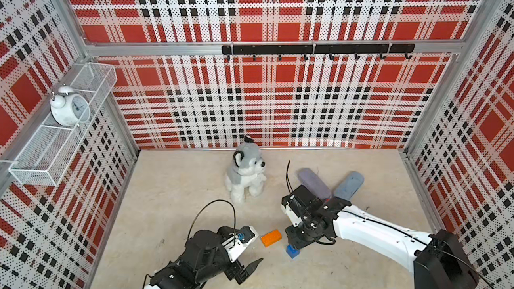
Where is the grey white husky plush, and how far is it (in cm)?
(245, 177), 100.3 cm
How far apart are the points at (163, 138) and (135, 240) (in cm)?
46.3
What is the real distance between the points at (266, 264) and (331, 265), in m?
0.206
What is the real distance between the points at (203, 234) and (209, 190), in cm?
48.9
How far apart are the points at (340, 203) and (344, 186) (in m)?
0.453
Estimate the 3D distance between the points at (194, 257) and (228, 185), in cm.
50.4
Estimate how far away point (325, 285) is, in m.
0.880
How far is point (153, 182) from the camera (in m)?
1.139
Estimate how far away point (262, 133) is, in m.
1.248
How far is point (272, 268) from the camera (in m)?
0.911
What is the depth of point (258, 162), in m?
0.965
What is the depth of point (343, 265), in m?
0.916
